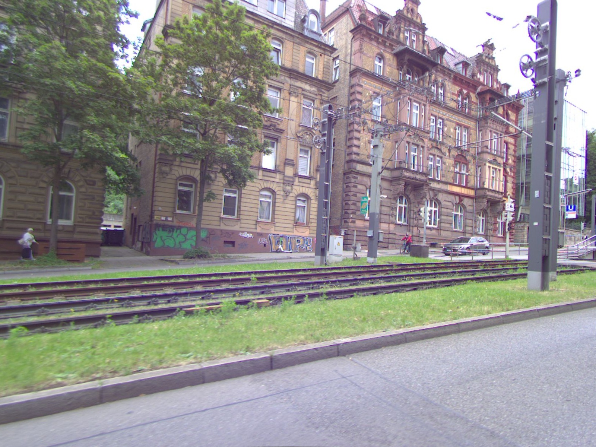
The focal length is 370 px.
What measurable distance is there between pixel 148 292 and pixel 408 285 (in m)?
6.45

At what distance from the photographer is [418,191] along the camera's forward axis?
110 feet

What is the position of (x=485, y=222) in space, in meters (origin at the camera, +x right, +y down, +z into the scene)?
(20.73, -0.14, 40.95)

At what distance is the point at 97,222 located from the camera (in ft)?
65.4

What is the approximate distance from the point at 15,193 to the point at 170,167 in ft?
25.5

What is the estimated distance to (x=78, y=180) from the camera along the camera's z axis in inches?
761

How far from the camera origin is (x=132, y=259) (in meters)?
18.3

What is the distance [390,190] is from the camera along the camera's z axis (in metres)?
32.3

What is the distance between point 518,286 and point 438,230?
2814 cm

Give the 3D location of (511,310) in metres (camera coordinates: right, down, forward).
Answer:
(3.60, 1.41, 6.26)

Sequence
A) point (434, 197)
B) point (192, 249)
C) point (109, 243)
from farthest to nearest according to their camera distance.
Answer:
point (434, 197), point (109, 243), point (192, 249)

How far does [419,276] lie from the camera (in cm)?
1204

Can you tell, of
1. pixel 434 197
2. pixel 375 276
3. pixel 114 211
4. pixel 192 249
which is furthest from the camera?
pixel 114 211

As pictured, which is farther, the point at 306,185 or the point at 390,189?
the point at 390,189

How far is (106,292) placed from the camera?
8.22m

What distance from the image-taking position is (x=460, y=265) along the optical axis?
16.5 metres

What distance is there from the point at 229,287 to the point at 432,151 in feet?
105

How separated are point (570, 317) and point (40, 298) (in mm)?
10110

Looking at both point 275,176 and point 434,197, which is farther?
point 434,197

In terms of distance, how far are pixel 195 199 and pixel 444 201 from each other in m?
25.3

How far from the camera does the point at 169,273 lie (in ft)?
37.6

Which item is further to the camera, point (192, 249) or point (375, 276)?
point (192, 249)

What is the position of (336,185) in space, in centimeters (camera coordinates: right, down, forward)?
(326, -312, 3141)
